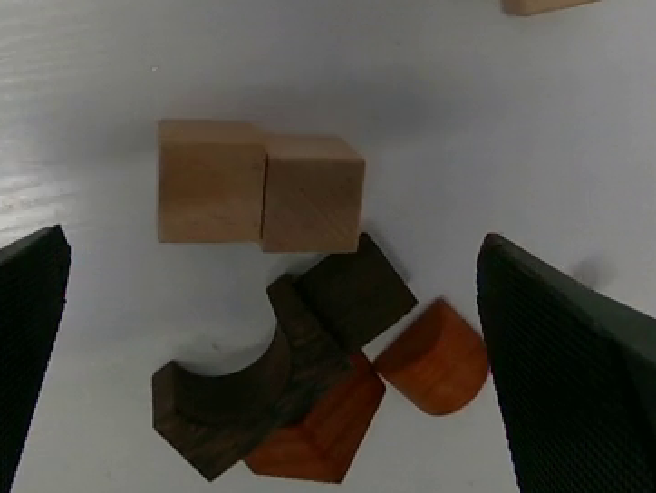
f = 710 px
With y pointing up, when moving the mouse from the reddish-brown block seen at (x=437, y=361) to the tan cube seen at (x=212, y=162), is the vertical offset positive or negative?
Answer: positive
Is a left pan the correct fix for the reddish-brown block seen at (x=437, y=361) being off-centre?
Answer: no
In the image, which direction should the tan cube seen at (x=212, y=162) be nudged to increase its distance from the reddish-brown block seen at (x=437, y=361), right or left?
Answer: left
